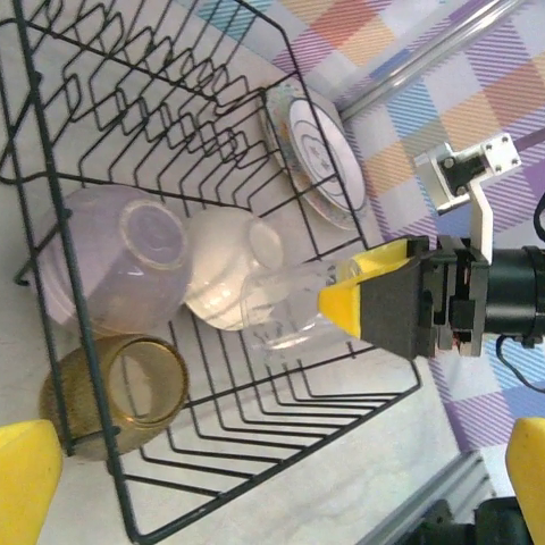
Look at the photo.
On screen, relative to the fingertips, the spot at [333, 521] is lower.
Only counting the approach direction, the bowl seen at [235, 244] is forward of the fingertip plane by 26.5 centimeters.
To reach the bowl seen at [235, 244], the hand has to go left.
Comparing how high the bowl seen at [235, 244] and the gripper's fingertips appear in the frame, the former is higher.
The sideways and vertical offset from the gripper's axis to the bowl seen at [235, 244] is 3.5 centimeters to the left and 6.4 centimeters down.
